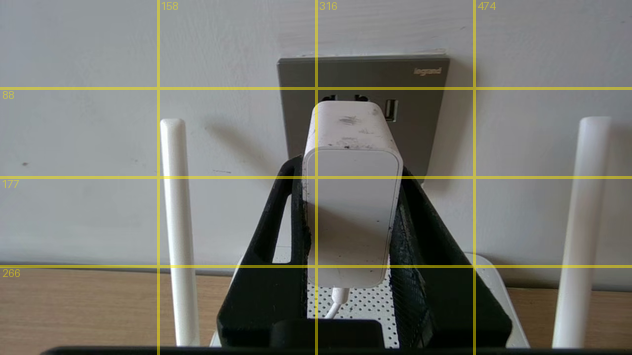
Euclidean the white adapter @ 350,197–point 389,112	8.2 cm
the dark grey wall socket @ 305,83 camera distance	15.9 cm
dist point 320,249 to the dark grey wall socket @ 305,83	8.6 cm
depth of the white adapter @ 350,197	10.0 cm
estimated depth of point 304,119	17.0 cm
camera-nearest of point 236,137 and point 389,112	point 389,112
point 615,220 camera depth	20.7 cm
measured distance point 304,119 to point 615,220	21.4 cm
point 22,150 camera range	21.4 cm
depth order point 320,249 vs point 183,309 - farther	point 183,309
